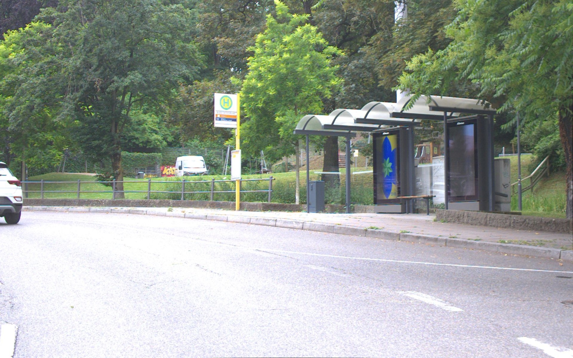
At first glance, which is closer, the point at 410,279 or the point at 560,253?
the point at 410,279

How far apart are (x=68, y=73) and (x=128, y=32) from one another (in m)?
2.86

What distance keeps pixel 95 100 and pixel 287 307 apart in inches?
1216

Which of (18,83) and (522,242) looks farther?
(18,83)

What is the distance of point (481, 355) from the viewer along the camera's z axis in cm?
811

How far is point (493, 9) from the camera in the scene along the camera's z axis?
17309 mm

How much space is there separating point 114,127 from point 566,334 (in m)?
31.1

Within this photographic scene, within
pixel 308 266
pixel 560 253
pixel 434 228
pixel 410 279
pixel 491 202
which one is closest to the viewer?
pixel 410 279

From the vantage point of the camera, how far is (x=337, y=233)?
20.9 meters

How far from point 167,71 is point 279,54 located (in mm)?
5052

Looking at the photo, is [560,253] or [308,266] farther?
[560,253]

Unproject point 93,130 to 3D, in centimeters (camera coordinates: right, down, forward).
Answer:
(-728, -169, 3906)

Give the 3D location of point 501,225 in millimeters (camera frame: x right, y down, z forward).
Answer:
(4436, 1024, 20897)

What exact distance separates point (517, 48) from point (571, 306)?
664 centimetres

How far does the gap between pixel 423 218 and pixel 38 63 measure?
26041mm

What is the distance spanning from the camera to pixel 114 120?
38.8 meters

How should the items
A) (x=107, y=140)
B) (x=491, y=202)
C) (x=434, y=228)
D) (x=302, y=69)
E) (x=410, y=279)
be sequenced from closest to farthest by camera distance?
(x=410, y=279)
(x=434, y=228)
(x=491, y=202)
(x=302, y=69)
(x=107, y=140)

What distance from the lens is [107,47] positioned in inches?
1494

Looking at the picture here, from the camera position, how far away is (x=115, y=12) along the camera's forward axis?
38.7m

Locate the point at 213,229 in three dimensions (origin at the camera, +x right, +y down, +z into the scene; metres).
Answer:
(-1.56, 1.18, 22.56)

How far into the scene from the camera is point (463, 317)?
32.9 feet

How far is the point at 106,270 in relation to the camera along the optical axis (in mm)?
14111

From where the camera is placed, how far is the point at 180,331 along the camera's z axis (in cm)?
929
